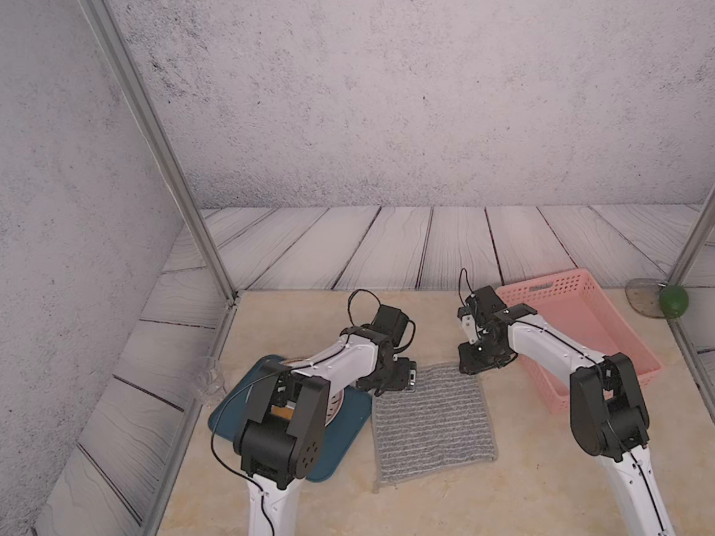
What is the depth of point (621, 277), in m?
1.25
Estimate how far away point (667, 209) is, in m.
1.09
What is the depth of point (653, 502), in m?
0.65
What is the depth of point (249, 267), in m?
1.22
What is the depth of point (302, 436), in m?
0.55
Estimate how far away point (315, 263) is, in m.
1.21
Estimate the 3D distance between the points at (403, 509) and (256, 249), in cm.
72.4
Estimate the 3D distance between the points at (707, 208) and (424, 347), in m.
0.72
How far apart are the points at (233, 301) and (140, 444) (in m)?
0.47
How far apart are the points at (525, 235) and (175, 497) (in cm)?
94.3
